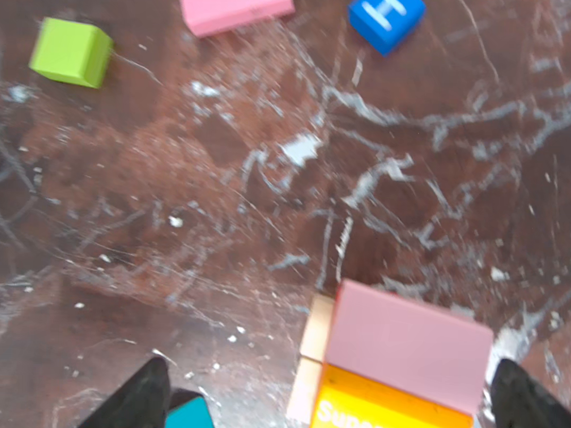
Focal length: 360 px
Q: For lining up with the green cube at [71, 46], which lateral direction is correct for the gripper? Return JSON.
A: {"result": "left"}
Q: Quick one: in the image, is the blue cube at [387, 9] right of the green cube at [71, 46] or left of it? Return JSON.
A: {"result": "right"}
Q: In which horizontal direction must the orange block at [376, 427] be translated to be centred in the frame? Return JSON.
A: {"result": "left"}
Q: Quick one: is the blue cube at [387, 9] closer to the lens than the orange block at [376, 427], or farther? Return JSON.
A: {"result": "farther"}
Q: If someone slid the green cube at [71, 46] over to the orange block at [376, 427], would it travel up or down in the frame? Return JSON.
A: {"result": "down"}
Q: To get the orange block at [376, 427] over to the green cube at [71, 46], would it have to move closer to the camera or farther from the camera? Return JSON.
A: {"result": "farther"}
